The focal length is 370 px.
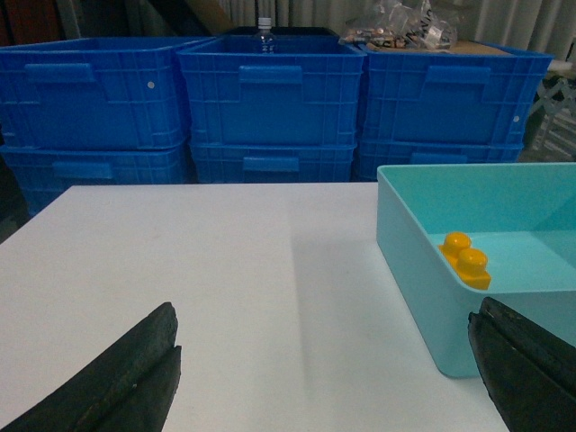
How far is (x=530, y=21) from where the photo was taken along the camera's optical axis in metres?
1.989

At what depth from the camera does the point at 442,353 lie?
0.958 feet

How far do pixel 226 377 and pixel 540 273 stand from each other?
1.207ft

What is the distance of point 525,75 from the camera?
0.620m

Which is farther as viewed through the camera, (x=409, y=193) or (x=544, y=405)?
(x=409, y=193)

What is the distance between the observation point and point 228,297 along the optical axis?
387mm

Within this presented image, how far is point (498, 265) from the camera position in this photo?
1.414ft

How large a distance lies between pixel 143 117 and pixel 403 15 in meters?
0.591

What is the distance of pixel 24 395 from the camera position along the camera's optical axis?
0.947 feet

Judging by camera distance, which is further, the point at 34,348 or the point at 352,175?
the point at 352,175

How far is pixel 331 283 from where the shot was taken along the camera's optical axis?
408 millimetres

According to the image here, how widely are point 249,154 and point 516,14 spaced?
6.859 ft

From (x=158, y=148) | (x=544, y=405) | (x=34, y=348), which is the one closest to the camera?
(x=544, y=405)

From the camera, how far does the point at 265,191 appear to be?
24.26 inches

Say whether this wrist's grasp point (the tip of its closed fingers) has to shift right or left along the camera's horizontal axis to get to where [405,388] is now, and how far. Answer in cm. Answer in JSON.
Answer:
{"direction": "right", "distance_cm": 8.0}

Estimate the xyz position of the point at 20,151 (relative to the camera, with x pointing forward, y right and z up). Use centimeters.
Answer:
(62.5, -47.6, 12.6)

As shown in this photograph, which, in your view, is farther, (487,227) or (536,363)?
(487,227)

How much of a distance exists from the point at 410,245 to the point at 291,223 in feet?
0.707

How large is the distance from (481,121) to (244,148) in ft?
1.431

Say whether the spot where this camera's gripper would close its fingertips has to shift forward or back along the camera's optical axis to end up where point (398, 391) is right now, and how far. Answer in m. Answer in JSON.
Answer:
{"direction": "forward", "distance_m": 0.190}

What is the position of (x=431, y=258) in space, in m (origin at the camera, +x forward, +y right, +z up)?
(0.292, 0.109, -0.027)

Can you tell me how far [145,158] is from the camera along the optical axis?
24.62 inches

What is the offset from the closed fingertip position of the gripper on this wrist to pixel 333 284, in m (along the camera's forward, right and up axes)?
(0.305, 0.033, -0.044)

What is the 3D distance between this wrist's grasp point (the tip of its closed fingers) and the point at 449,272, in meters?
0.189

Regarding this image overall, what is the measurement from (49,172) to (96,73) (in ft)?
0.691

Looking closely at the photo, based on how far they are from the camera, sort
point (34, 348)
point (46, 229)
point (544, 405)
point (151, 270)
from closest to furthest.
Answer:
point (544, 405) → point (34, 348) → point (151, 270) → point (46, 229)

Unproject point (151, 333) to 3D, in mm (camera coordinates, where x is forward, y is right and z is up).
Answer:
(85, -34, -25)
